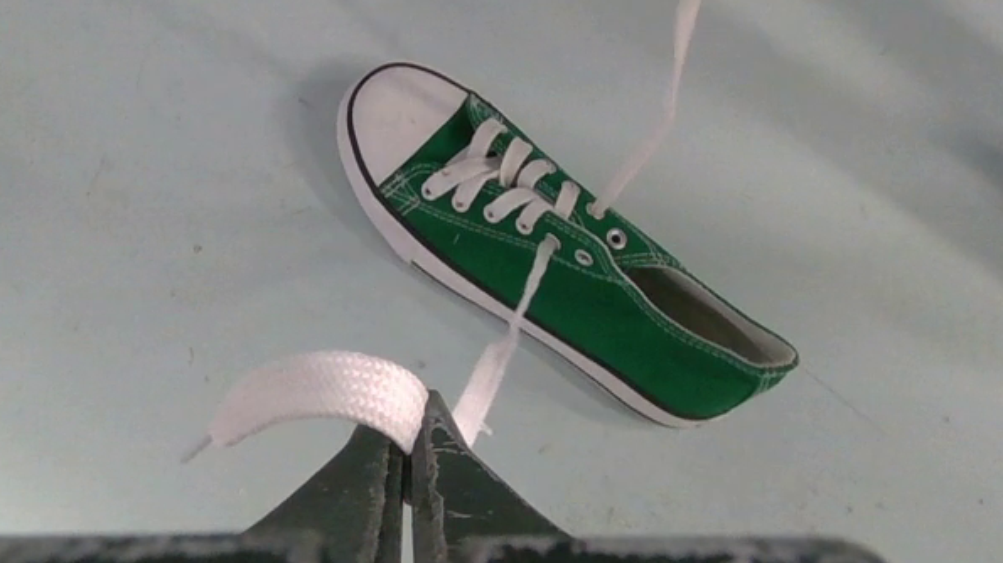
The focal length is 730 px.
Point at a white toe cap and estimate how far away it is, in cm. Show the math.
Location: (408, 98)
Endpoints: (354, 151), (432, 72)
Size in the image = sqrt((432 - 354)^2 + (151 - 72)^2) = 111 px
Actual size ≈ 5.9 cm
Distance from the camera = focal length * actual size / size in the image = 730 * 5.9 / 111 = 38.8 cm
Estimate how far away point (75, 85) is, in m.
0.411
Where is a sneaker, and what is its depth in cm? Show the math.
Location: (467, 196)
Endpoints: (343, 98), (730, 409)
Size in the image = sqrt((730 - 343)^2 + (409 - 98)^2) = 496 px
Actual size ≈ 24.9 cm
Distance from the camera = focal length * actual size / size in the image = 730 * 24.9 / 496 = 36.6 cm
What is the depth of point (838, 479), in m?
0.385
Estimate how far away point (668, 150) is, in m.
0.428
